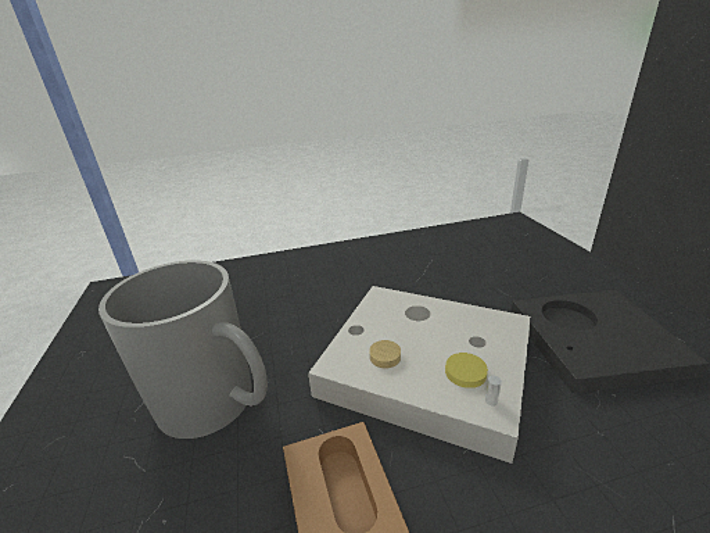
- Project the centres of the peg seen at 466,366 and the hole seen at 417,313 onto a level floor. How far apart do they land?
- 9 centimeters
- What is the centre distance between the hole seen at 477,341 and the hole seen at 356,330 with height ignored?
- 12 centimeters
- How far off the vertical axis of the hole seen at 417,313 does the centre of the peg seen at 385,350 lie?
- 7 centimeters
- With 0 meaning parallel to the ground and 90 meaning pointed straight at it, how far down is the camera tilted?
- 30 deg
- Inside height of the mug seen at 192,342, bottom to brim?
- 12 centimeters
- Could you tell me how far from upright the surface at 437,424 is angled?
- 0 deg
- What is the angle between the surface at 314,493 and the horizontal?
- 0 deg
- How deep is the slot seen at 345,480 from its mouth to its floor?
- 2 centimeters
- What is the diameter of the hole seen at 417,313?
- 3 centimeters
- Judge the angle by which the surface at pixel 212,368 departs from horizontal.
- 88 deg
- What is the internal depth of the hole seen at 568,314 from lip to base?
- 1 centimeter
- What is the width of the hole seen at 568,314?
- 5 centimeters
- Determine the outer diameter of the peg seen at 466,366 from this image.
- 3 centimeters
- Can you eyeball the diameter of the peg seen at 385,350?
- 3 centimeters
